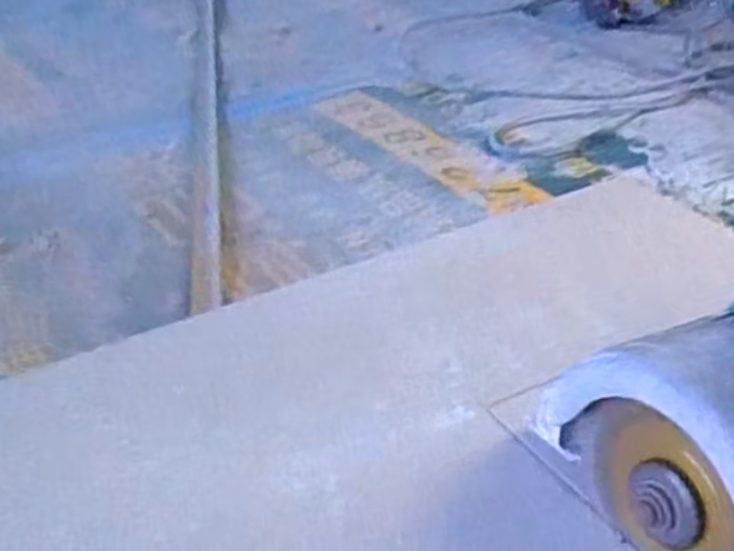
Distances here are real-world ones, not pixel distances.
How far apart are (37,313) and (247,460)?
0.267m

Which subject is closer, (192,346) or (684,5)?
(192,346)

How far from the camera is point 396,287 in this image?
0.546m

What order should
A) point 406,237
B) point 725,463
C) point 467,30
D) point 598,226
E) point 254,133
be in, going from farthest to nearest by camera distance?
point 467,30 → point 254,133 → point 406,237 → point 598,226 → point 725,463

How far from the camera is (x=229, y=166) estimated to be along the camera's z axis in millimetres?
806

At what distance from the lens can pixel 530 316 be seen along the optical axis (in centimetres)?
51.5

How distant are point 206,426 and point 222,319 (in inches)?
3.57

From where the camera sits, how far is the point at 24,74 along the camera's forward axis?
40.22 inches

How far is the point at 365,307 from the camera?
1.721 feet

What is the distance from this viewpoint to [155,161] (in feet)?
2.749

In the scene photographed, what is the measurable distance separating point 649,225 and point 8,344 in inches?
17.51

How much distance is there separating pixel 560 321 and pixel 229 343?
7.48 inches

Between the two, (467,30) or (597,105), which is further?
(467,30)

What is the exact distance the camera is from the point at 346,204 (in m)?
0.749

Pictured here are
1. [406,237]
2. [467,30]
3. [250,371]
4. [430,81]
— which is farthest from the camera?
[467,30]

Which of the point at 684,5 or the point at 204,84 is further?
the point at 684,5

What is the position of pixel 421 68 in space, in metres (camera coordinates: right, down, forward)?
(0.061, -0.232, 1.004)

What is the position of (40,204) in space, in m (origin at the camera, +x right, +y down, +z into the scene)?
(-0.282, -0.061, 0.768)

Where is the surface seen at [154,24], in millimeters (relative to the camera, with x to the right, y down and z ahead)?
(-283, -334, 1191)

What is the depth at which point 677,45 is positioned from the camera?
1.024 meters

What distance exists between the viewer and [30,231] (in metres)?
0.731

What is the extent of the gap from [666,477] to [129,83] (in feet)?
2.766
